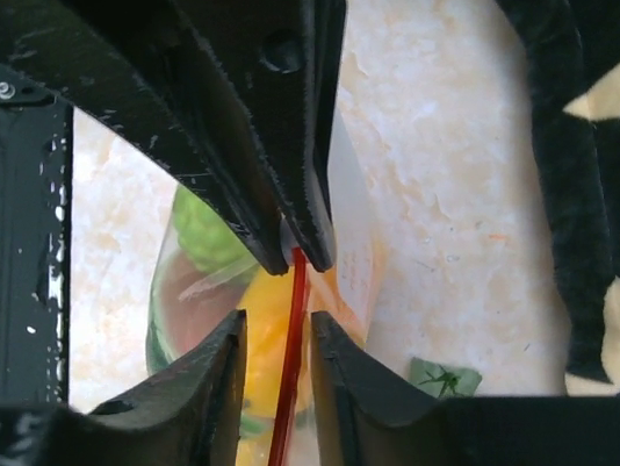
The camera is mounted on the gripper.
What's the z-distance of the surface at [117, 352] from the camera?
341mm
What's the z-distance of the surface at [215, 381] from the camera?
87mm
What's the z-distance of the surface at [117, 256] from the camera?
360mm
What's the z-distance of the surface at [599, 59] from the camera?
324mm
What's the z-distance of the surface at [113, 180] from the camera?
375mm
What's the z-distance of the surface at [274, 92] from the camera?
83mm
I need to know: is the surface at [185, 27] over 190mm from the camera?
no
